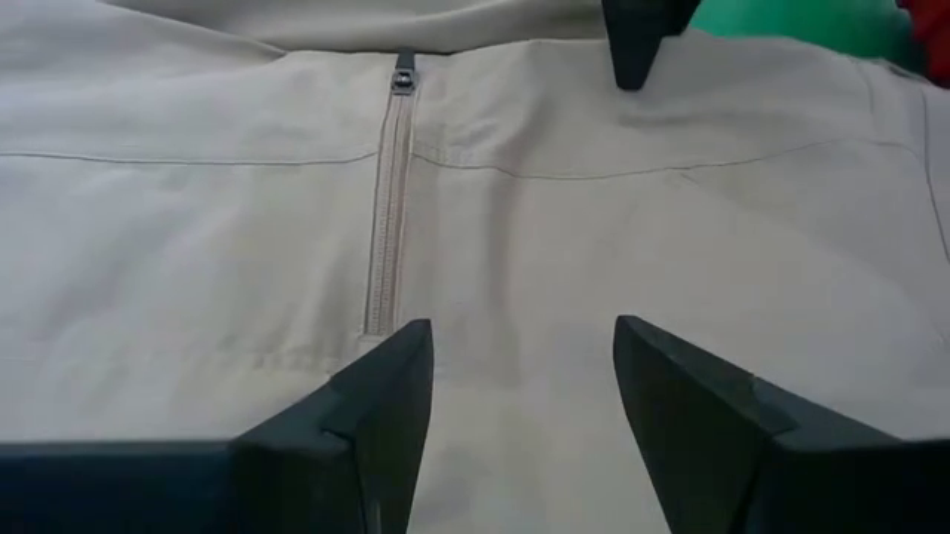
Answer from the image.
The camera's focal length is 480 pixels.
<question>Which half of the photo could be discarded by mistake without losing the part of the khaki garment at (169, 272), left or right?</question>
<answer>right</answer>
<question>If the image were mirrored left to right before planning, on which side, right or left, would the khaki garment at (169, 272) appear?</question>
<answer>right</answer>
